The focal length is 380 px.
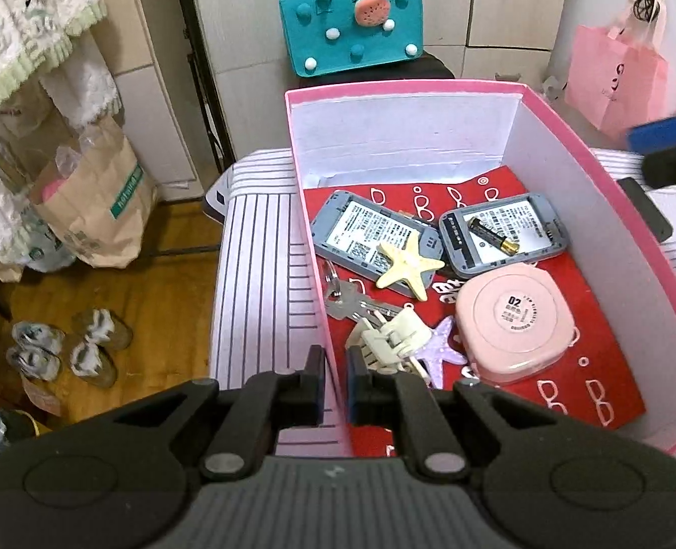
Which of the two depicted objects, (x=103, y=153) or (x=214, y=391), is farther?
(x=103, y=153)

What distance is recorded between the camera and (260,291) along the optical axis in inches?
10.98

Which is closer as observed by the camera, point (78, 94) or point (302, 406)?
point (302, 406)

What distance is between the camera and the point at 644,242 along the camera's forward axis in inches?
6.91

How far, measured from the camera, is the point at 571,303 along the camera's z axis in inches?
9.31

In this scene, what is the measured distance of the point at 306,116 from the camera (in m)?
0.267

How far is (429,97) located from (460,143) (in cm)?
5.8

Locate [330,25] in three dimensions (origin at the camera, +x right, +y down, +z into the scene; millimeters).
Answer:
(-13, -487, 630)

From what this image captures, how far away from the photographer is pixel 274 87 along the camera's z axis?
0.883 m

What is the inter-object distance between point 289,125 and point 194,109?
1.013m

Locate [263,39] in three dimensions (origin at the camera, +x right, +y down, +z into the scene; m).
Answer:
(-0.175, -0.558, 0.767)

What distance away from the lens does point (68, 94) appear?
704mm

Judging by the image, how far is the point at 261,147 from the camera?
103.4 centimetres

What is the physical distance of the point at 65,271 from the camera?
107.4 centimetres

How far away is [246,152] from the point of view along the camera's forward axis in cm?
104.6

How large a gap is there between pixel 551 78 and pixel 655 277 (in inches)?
45.05

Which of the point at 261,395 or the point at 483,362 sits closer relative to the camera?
the point at 261,395

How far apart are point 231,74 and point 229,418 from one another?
0.956 meters

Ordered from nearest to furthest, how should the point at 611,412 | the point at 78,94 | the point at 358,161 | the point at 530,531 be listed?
the point at 530,531 → the point at 611,412 → the point at 358,161 → the point at 78,94

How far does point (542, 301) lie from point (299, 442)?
172mm

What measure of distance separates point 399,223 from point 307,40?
1.851 ft

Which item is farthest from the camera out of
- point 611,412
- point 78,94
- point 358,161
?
point 78,94

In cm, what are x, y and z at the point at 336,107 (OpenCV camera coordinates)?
(-0.1, -12.5, 26.6)
